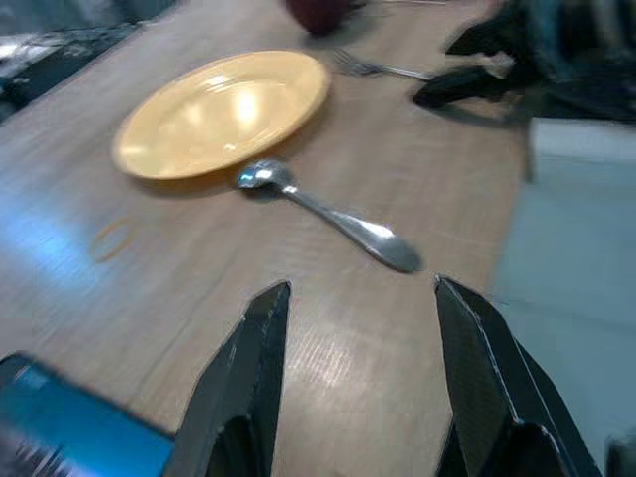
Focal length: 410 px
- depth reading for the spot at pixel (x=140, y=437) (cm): 19.1
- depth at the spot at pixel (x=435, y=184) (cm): 27.5
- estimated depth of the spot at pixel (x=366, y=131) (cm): 33.5
